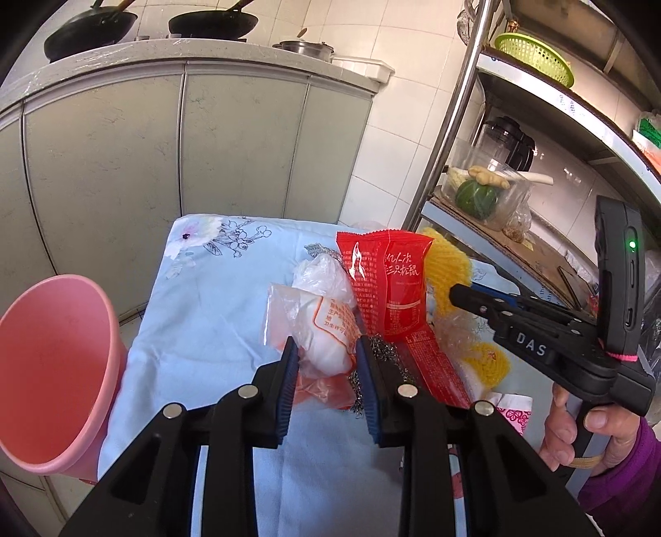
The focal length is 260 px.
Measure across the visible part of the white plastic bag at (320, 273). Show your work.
True size ≈ 5.4 cm
Opposite edges: (297, 266), (351, 284)
Size in pixels = √((351 - 297)² + (284 - 266)²) = 57 px
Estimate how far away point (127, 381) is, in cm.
14.0
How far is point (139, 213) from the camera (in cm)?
49.1
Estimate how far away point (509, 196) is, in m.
0.488
